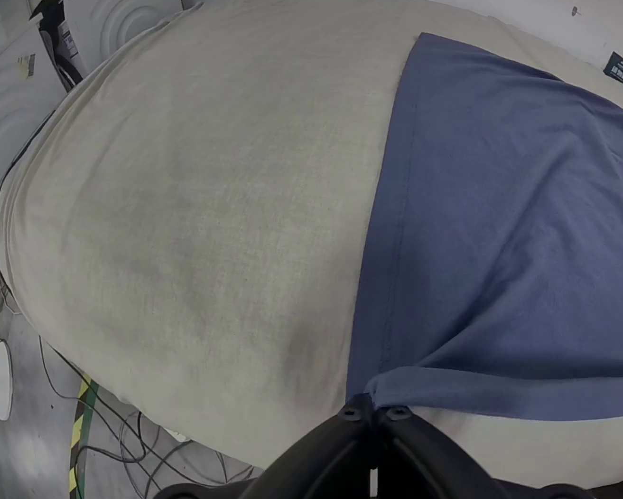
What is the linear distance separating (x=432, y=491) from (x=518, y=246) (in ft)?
0.57

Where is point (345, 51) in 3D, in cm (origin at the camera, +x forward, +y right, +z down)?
(28.1, 2.8, -24.7)

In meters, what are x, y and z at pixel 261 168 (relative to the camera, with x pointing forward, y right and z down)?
(0.190, -0.037, -0.058)

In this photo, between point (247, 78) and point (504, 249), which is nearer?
point (504, 249)

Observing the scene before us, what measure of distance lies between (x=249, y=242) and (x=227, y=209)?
1.28 inches

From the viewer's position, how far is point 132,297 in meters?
0.16

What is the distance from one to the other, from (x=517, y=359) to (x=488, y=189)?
12.4 centimetres

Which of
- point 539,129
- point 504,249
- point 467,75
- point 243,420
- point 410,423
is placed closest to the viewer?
point 410,423

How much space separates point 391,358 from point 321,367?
0.04 meters

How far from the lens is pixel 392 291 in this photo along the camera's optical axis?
0.15 metres

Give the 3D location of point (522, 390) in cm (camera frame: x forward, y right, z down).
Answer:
(10.9, 12.0, 8.2)

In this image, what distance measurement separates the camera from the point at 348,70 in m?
0.25

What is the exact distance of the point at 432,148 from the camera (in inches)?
7.04

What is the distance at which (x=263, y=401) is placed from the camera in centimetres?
12.6

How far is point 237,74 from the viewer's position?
0.27m

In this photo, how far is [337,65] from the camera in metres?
0.26

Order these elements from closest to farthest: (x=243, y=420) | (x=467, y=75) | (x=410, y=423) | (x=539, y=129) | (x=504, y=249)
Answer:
(x=410, y=423) → (x=243, y=420) → (x=504, y=249) → (x=539, y=129) → (x=467, y=75)

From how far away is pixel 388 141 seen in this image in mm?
190

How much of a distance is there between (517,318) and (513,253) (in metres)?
0.05

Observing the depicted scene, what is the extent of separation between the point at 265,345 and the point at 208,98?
25.8 cm

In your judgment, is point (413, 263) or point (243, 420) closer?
point (243, 420)

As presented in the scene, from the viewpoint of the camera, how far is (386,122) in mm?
202
